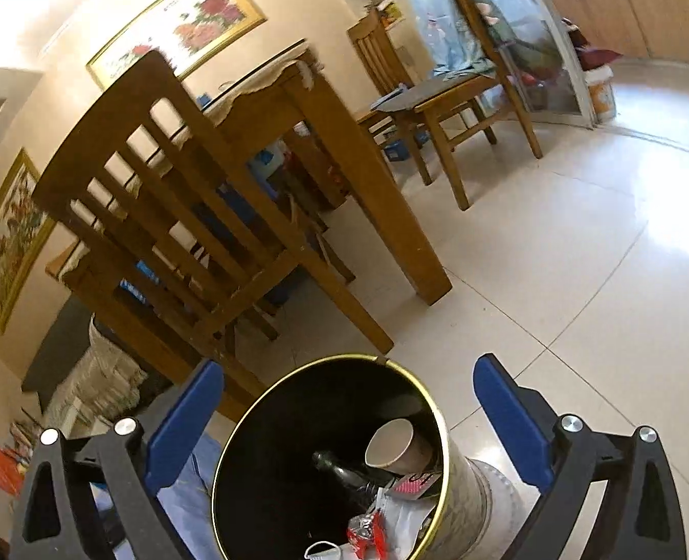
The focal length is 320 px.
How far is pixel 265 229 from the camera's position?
690 millimetres

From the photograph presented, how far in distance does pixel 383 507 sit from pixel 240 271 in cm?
54.4

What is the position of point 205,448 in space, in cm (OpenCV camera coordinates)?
(-21.7, 26.4, 40.6)

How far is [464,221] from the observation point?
1.09 m

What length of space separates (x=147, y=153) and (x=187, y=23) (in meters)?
0.98

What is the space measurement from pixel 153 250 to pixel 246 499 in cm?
55.4

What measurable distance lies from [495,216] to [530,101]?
0.90m

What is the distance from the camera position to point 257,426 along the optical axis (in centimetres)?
31.9

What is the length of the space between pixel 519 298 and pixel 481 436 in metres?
0.37

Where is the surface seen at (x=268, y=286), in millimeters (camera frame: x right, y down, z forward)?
(-172, 15, 702)

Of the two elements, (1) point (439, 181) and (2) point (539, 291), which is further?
(1) point (439, 181)

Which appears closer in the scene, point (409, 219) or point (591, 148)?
point (409, 219)

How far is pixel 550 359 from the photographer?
56.8 centimetres

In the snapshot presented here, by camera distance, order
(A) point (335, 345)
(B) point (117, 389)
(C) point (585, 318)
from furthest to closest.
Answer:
(B) point (117, 389), (A) point (335, 345), (C) point (585, 318)

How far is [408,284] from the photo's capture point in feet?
3.40

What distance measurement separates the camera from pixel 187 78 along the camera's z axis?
5.298ft

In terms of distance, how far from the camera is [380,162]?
684 millimetres

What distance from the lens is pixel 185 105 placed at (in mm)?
477

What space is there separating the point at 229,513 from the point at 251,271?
52.7cm

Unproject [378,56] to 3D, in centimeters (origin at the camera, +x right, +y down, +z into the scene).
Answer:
(18.8, -125.2, 143.8)

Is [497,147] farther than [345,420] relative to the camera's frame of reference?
Yes

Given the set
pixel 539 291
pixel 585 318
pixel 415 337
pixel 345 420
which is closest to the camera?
pixel 345 420

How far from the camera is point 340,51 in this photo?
180.7 cm
